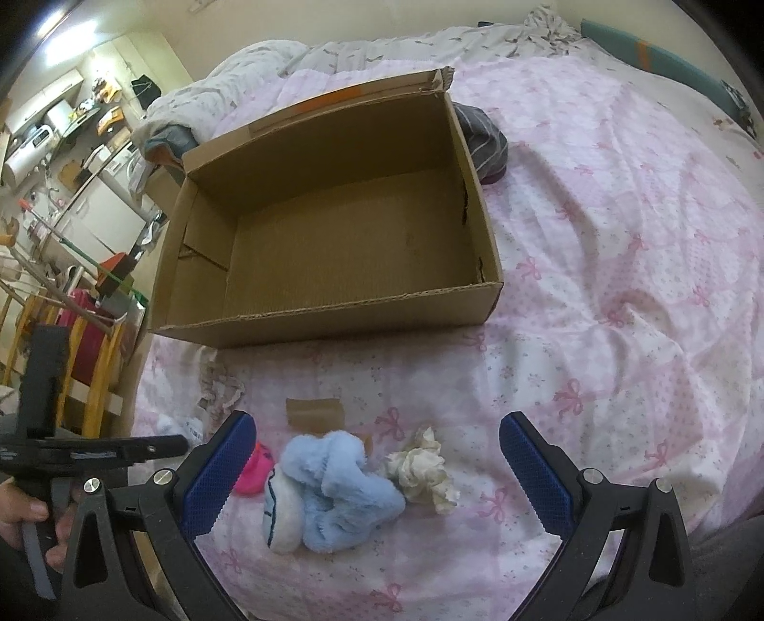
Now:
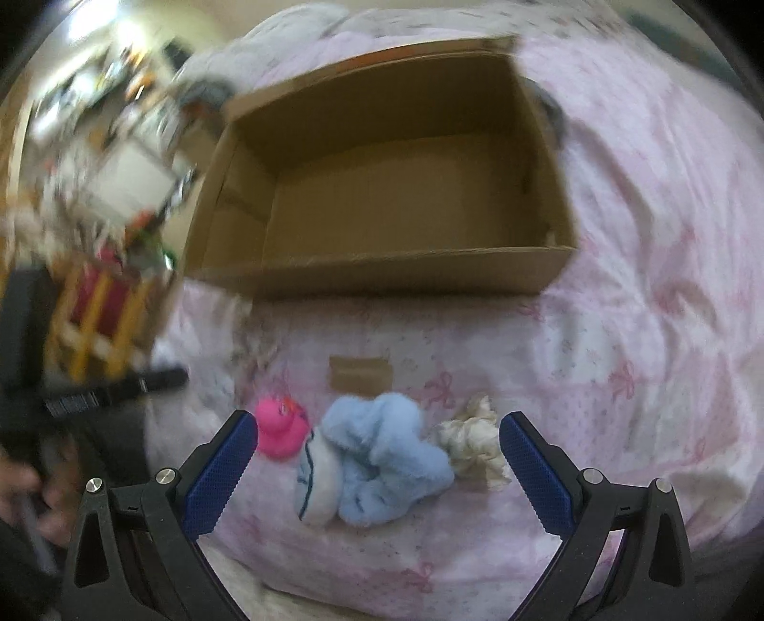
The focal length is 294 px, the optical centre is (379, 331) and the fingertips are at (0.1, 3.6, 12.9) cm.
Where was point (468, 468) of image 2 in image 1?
[419, 494]
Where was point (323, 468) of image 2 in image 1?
[284, 501]
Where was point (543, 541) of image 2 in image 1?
[506, 559]
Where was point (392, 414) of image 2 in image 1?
[337, 450]
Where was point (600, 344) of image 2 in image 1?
[543, 367]
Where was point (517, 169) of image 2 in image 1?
[458, 203]
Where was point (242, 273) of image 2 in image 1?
[205, 324]
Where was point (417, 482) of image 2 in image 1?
[366, 510]
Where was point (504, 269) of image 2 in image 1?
[442, 307]
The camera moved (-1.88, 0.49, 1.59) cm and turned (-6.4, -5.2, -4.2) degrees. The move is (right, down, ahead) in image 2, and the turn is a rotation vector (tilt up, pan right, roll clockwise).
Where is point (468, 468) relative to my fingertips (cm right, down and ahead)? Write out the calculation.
Match in image 1: (419, 494)
Lens distortion: too large to triangulate
Estimated depth ≈ 14.9 cm
Right of the camera ≈ 5.1 cm
Down from the camera ≈ 7.8 cm
Offset = (right, down, depth) - fingertips = (5.1, 7.8, 14.9) - (0.1, 3.6, 12.9) = (5.0, 4.2, 2.0) cm
Between the fingers? no
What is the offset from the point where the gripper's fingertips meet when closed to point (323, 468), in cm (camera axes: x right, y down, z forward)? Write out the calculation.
Match in image 1: (284, 501)
Lens distortion: too large to triangulate
Estimated depth ≈ 15.2 cm
Right of the camera ≈ -3.2 cm
Down from the camera ≈ 7.8 cm
Offset = (right, down, depth) - fingertips = (-3.2, 7.8, 15.2) - (0.1, 3.6, 12.9) = (-3.3, 4.2, 2.3) cm
Between the fingers? no
